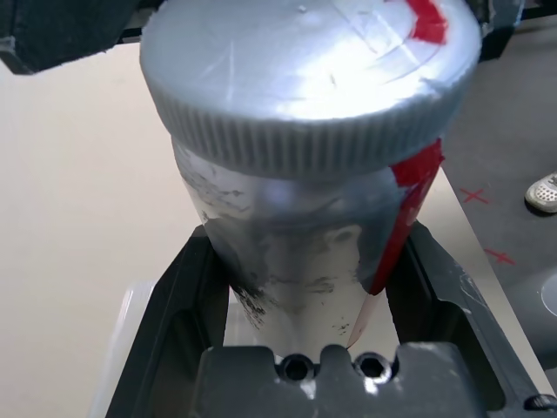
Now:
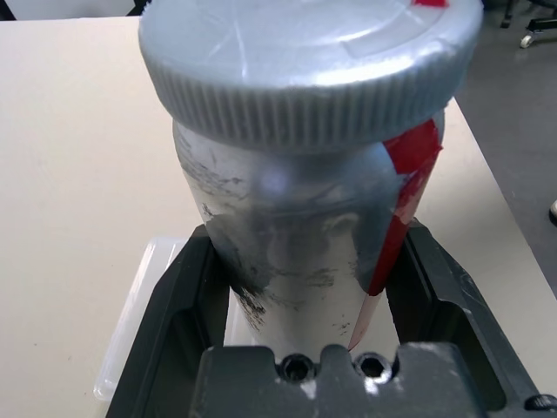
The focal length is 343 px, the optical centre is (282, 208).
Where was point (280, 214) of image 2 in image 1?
moved
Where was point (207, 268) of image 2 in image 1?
on the gripper
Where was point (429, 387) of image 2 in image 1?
on the gripper
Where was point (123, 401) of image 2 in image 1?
on the gripper
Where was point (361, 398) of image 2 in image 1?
on the gripper
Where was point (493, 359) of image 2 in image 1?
on the gripper
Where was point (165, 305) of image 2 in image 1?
on the gripper
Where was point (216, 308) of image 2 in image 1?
on the gripper
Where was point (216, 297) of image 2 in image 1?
on the gripper
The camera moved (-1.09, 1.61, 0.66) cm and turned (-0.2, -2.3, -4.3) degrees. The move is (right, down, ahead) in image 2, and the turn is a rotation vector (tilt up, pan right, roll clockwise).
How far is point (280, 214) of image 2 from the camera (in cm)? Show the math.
Same point in image 1: it moved, so can't triangulate
Depth ≈ 7.1 cm
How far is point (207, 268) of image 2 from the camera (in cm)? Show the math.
Same point in image 1: it moves with the camera, so can't triangulate
Depth ≈ 10.1 cm
